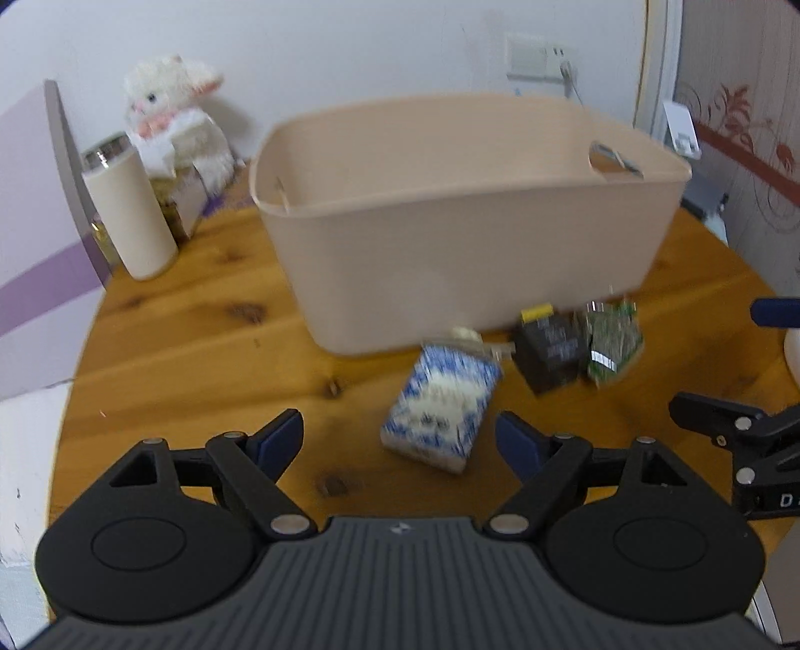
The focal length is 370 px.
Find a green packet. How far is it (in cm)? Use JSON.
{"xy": [614, 340], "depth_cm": 21.1}
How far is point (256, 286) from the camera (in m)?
0.313
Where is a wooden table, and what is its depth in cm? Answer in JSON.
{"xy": [190, 350], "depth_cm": 26.5}
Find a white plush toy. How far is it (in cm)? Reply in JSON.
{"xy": [175, 113], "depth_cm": 37.4}
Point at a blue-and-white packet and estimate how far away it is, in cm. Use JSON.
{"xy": [440, 413], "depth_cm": 19.4}
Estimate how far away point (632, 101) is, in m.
0.664
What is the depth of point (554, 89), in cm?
61.2
